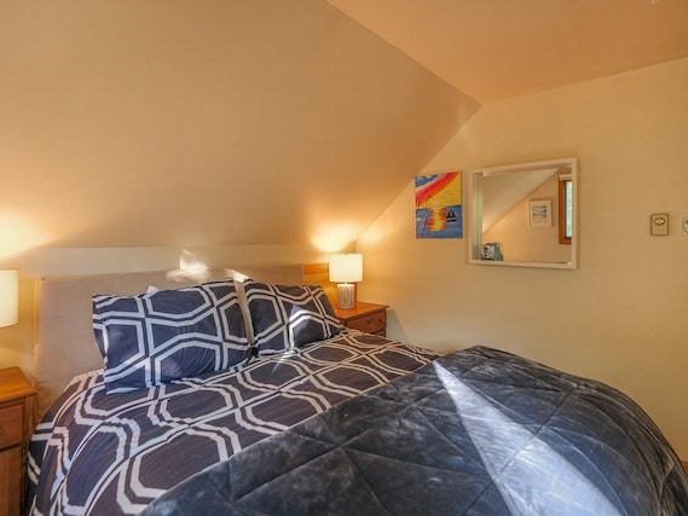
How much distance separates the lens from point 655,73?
87.8 inches

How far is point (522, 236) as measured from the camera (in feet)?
8.93

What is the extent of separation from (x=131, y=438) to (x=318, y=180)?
1.92 metres

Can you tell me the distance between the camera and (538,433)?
3.73 feet

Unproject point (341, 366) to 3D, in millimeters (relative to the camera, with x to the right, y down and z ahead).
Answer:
(-13, 511, 1804)

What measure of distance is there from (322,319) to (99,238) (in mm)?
1311

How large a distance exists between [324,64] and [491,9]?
2.48 ft

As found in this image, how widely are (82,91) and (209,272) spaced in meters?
1.27

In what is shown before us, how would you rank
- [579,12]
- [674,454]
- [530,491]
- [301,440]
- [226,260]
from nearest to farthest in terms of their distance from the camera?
[530,491] → [301,440] → [674,454] → [579,12] → [226,260]

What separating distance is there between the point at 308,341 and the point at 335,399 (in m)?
0.76

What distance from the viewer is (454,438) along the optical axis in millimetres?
1105

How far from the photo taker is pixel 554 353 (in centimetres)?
263

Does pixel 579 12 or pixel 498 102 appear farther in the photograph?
pixel 498 102

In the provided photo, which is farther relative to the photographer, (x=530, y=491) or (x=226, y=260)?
(x=226, y=260)

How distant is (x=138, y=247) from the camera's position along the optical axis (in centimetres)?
224

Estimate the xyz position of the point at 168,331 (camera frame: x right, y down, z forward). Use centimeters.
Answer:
(-78, 33, 169)

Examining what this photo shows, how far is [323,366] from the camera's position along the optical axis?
1817mm

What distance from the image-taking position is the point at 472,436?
1.11 m

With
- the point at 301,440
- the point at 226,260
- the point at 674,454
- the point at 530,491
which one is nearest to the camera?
the point at 530,491

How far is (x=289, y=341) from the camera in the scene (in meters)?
2.12

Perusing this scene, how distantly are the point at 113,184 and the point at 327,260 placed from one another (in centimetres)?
191

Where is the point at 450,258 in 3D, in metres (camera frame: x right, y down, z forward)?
(0.84, 0.00, 3.07)

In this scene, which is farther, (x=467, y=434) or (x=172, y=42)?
(x=172, y=42)
